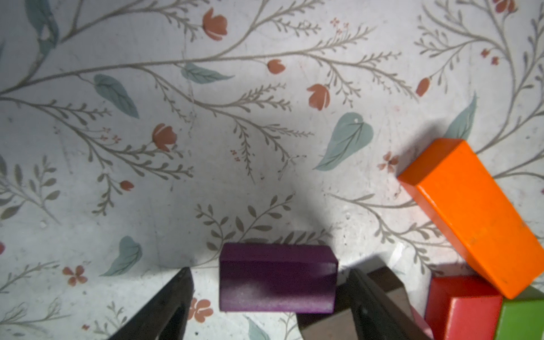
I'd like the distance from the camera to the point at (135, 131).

9.1 centimeters

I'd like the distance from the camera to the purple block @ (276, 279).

9.4 centimeters

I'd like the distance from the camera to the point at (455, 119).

9.8 centimeters

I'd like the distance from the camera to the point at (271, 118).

9.3 centimeters

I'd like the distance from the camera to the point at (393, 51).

9.1 centimeters

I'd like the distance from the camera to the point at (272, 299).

9.6 centimeters

